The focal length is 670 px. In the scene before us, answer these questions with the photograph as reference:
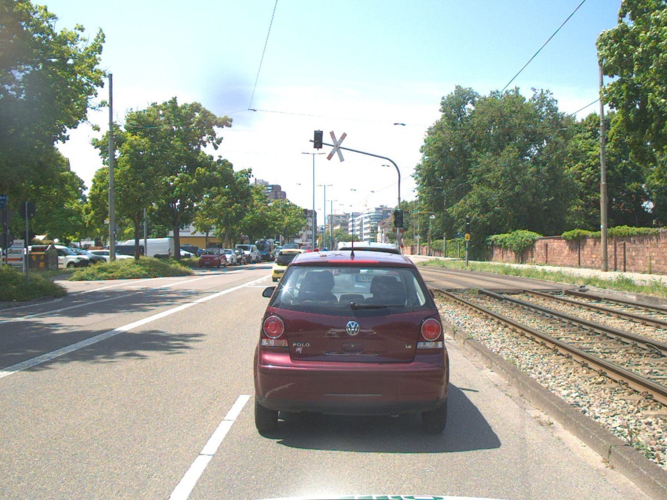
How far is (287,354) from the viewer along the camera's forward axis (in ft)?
17.1

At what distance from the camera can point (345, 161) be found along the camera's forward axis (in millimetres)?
29841

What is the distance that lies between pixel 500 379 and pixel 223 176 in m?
44.1

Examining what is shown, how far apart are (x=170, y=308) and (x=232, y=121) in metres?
37.7

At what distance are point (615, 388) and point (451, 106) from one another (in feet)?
220

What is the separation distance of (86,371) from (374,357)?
4.61m

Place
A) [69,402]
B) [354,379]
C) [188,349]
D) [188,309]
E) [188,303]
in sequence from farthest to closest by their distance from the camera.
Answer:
[188,303], [188,309], [188,349], [69,402], [354,379]

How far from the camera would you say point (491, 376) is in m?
8.27

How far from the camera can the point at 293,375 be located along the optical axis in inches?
202

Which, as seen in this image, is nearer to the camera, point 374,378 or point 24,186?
point 374,378

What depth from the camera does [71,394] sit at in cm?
696

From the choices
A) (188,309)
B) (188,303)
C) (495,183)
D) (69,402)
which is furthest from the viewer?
(495,183)

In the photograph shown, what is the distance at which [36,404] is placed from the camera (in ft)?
21.6

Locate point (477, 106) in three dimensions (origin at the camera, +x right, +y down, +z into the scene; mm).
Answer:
(15037, -14335, 69668)

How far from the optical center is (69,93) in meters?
21.1

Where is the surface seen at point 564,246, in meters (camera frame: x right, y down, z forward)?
(15.45, -0.19, 44.58)

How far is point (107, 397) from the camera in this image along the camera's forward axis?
676 cm

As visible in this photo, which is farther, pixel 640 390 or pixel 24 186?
pixel 24 186

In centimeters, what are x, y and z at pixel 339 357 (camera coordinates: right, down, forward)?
(5, 78, 516)

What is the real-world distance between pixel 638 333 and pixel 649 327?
3.35 feet

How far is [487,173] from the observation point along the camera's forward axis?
66.3 meters

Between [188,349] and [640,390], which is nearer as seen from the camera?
[640,390]

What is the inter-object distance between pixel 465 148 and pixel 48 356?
2551 inches
